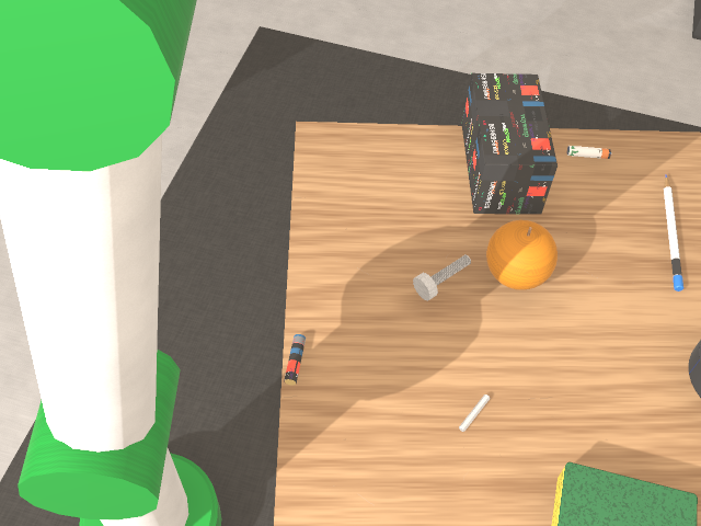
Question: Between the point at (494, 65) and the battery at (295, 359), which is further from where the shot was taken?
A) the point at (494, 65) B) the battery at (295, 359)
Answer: A

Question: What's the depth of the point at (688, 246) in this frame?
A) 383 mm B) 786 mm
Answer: B

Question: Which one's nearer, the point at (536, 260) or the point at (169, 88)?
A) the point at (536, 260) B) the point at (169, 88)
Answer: B

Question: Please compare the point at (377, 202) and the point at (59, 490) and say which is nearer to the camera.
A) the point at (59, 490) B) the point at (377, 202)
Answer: A

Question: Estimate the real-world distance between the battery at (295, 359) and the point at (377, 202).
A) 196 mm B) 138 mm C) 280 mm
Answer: A

